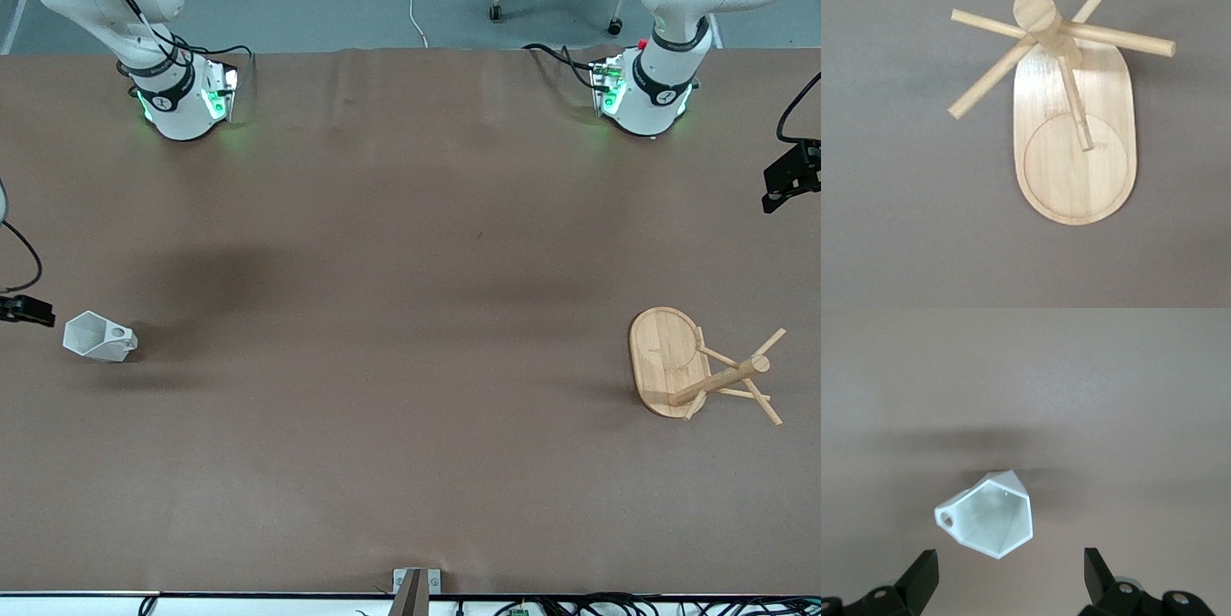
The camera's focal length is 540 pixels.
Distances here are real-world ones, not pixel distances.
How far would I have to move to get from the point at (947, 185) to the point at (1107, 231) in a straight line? ~19.5 cm.
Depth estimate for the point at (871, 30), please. ~64.7 cm.
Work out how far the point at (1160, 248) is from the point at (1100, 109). ~17.7 cm.
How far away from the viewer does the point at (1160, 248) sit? ~61.4 cm.
